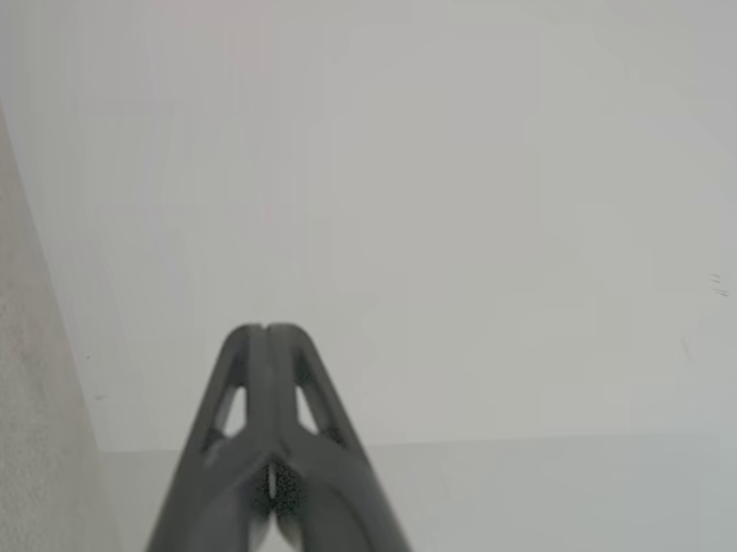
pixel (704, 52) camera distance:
53 centimetres
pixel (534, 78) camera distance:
53 centimetres
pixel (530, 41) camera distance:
52 centimetres
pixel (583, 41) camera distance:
52 centimetres
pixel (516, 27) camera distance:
51 centimetres
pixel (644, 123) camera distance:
56 centimetres
